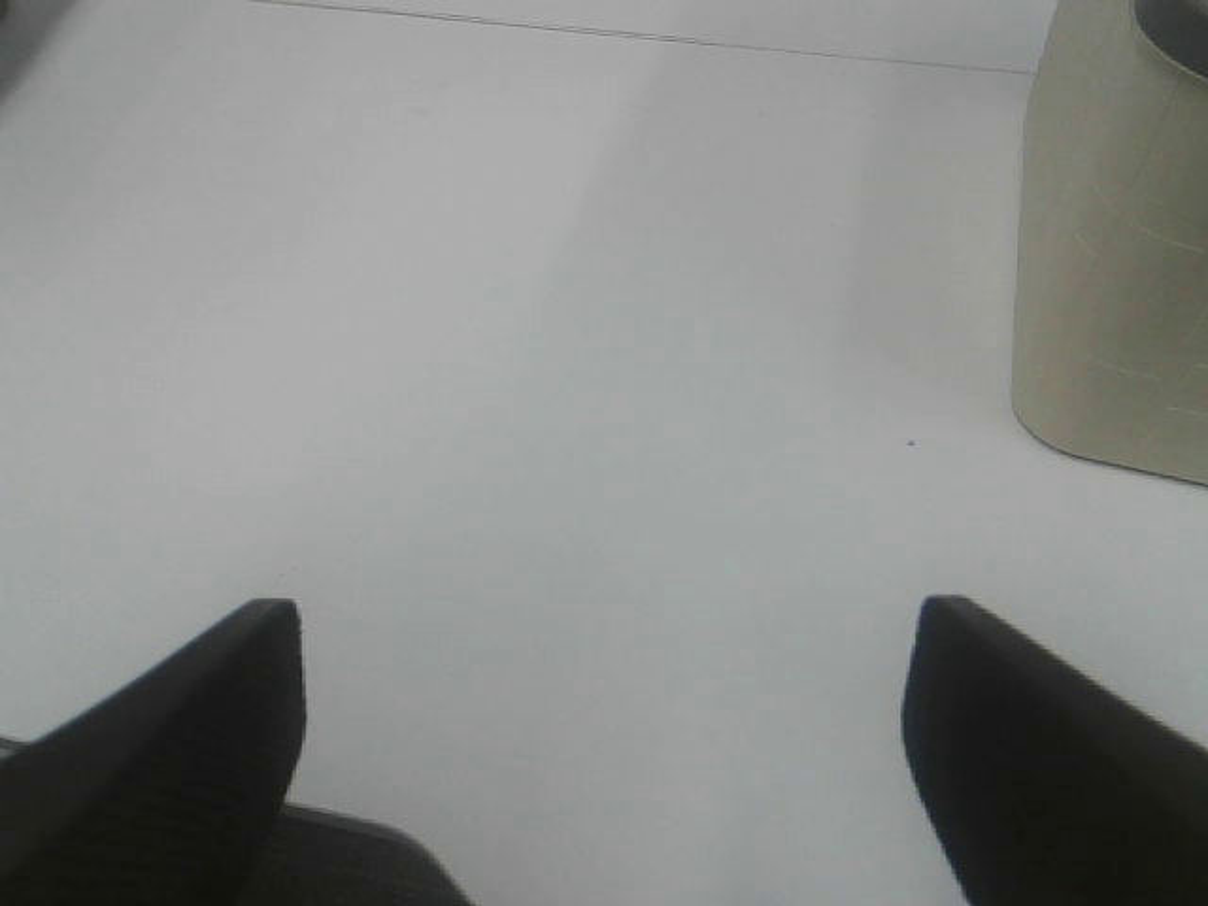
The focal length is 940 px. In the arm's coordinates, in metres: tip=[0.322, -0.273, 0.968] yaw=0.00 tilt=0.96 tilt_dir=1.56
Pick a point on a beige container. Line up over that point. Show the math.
Beige container: pixel (1114, 244)
Where the gripper would land: below the picture
Error right in the picture: about 0.202 m
Error up in the picture: about 0.217 m
Picture right, in the arm's axes = (cos(yaw), sin(yaw)) = (cos(0.00), sin(0.00)) = (1.000, 0.000)
Picture up, in the arm's axes = (-sin(yaw), cos(yaw)) = (0.000, 1.000)
Move = error right * picture right + error up * picture up = 0.202 * (1.000, 0.000) + 0.217 * (0.000, 1.000) = (0.202, 0.217) m
Goal = tip + move = (0.322, -0.273) + (0.202, 0.217) = (0.524, -0.056) m
Distance to move = sqrt(0.202^2 + 0.217^2) = 0.296 m
Lined up before moving (within 0.02 m)? 0.296 >= 0.02, so no
